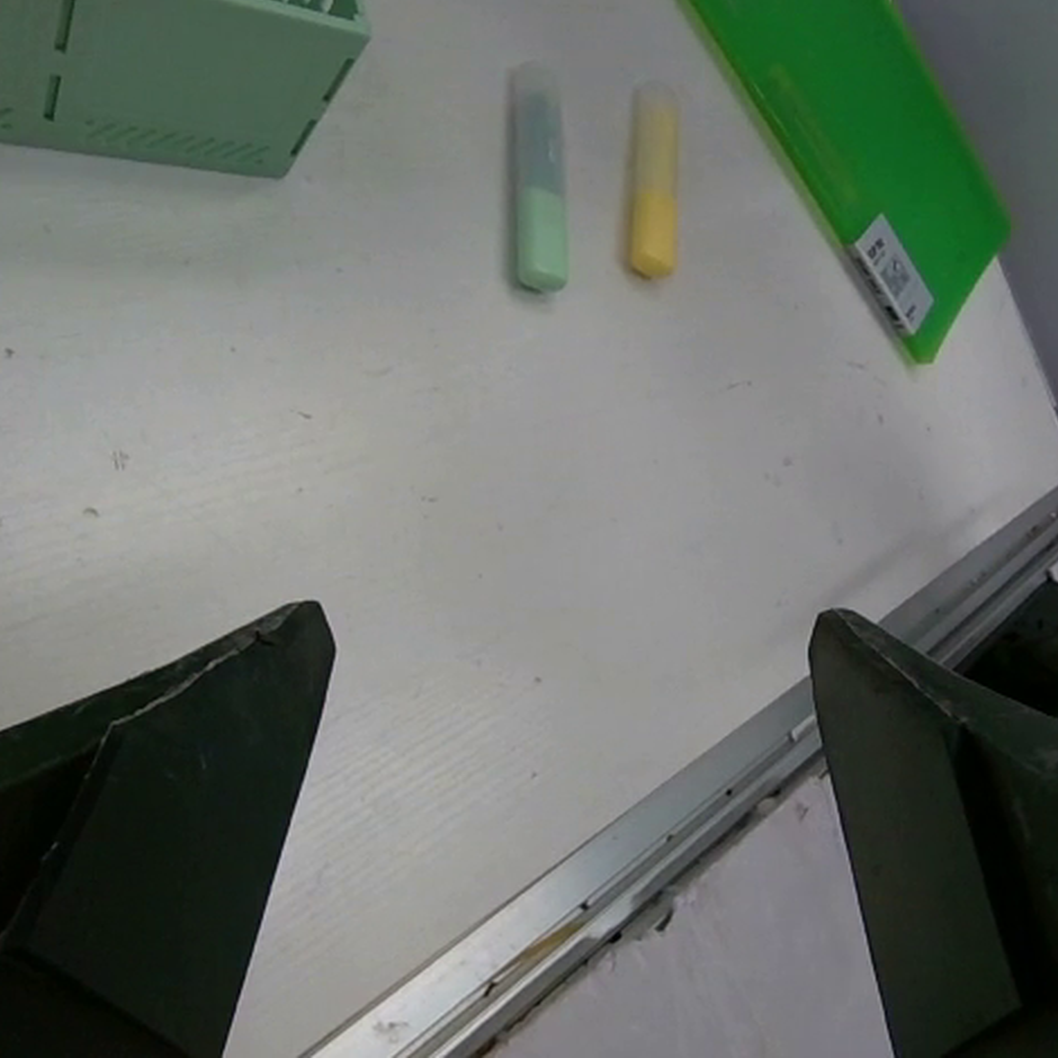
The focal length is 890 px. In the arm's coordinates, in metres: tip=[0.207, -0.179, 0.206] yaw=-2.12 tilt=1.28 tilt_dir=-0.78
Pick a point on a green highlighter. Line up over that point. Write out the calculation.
Green highlighter: pixel (539, 181)
Going straight down, the gripper lands at: (237, 717)
Offset right in the image ≈ 0.094 m
Offset up in the image ≈ 0.245 m
Image right, in the arm's axes = (cos(yaw), sin(yaw)) = (cos(-2.12), sin(-2.12)) = (-0.522, -0.853)
Image up, in the arm's axes = (-sin(yaw), cos(yaw)) = (0.853, -0.522)
Move = offset right * image right + offset up * image up = 0.094 * (-0.522, -0.853) + 0.245 * (0.853, -0.522) = (0.160, -0.208) m
Goal = tip + move = (0.207, -0.179) + (0.160, -0.208) = (0.367, -0.387) m
Length of the move = sqrt(0.160^2 + (-0.208)^2) = 0.262 m
Already lined up (within 0.02 m)? 0.262 >= 0.02, so no
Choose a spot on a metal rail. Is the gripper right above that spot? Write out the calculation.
Metal rail: pixel (685, 818)
Going straight down, the gripper lands at: (237, 717)
Offset right in the image ≈ 0.204 m
Offset up in the image ≈ -0.031 m
Image right, in the arm's axes = (cos(yaw), sin(yaw)) = (cos(-2.12), sin(-2.12)) = (-0.522, -0.853)
Image up, in the arm's axes = (-sin(yaw), cos(yaw)) = (0.853, -0.522)
Move = offset right * image right + offset up * image up = 0.204 * (-0.522, -0.853) + (-0.031) * (0.853, -0.522) = (-0.133, -0.158) m
Goal = tip + move = (0.207, -0.179) + (-0.133, -0.158) = (0.074, -0.337) m
Length of the move = sqrt((-0.133)^2 + (-0.158)^2) = 0.207 m
Lined up (within 0.02 m)? 0.207 >= 0.02, so no
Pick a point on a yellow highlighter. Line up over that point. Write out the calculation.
Yellow highlighter: pixel (656, 185)
Going straight down, the gripper lands at: (237, 717)
Offset right in the image ≈ 0.163 m
Offset up in the image ≈ 0.276 m
Image right, in the arm's axes = (cos(yaw), sin(yaw)) = (cos(-2.12), sin(-2.12)) = (-0.522, -0.853)
Image up, in the arm's axes = (-sin(yaw), cos(yaw)) = (0.853, -0.522)
Move = offset right * image right + offset up * image up = 0.163 * (-0.522, -0.853) + 0.276 * (0.853, -0.522) = (0.150, -0.283) m
Goal = tip + move = (0.207, -0.179) + (0.150, -0.283) = (0.357, -0.462) m
Length of the move = sqrt(0.150^2 + (-0.283)^2) = 0.320 m
Already lined up (within 0.02 m)? 0.320 >= 0.02, so no
